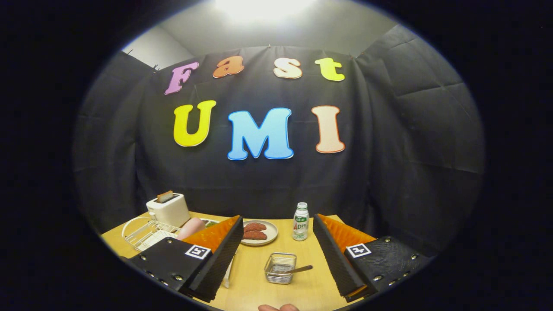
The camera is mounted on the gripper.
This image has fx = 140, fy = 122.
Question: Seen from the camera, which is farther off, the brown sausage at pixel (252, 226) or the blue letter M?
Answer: the blue letter M

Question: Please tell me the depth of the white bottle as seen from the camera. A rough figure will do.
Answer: 47 cm

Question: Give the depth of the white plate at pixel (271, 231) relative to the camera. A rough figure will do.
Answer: 55 cm

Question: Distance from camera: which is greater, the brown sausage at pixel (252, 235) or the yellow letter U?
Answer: the yellow letter U

